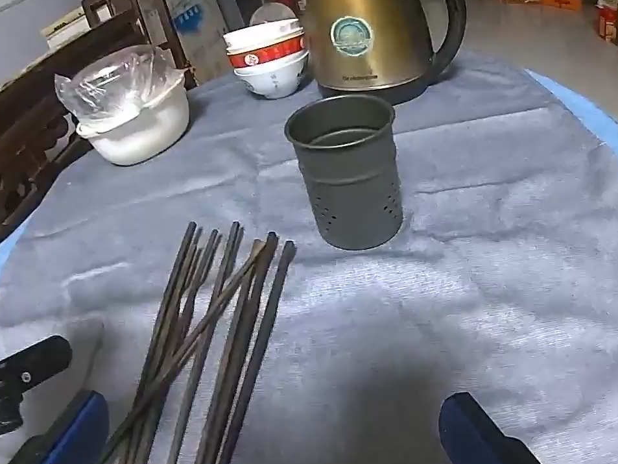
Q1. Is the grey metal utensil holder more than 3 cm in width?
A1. Yes.

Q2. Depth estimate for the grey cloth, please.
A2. 24.2 cm.

